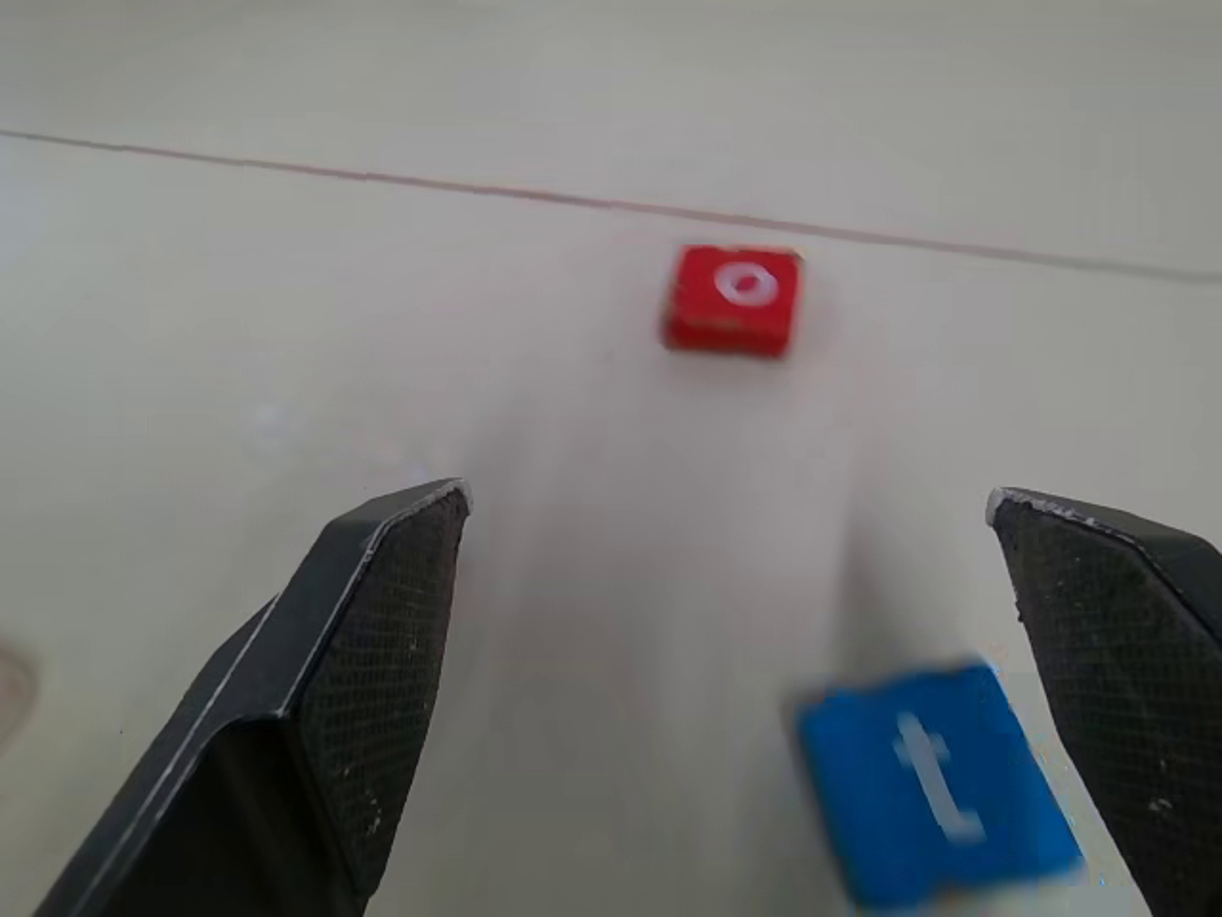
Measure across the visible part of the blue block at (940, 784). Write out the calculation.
Physical size ≈ 3.0 cm
Edge pixels: (826, 821), (1032, 756)
Size in pixels = √((1032 - 826)² + (821 - 756)²) = 216 px
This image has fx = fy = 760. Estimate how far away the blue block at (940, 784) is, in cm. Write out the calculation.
Distance from the camera = focal length × physical size / size in pixels = 760 × 3.0 / 216 = 10.6 cm
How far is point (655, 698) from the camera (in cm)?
12.2
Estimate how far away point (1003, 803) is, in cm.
10.1
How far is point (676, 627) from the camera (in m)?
0.13
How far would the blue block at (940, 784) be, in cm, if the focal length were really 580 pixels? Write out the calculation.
Distance from the camera = focal length × physical size / size in pixels = 580 × 3.0 / 216 = 8.1 cm
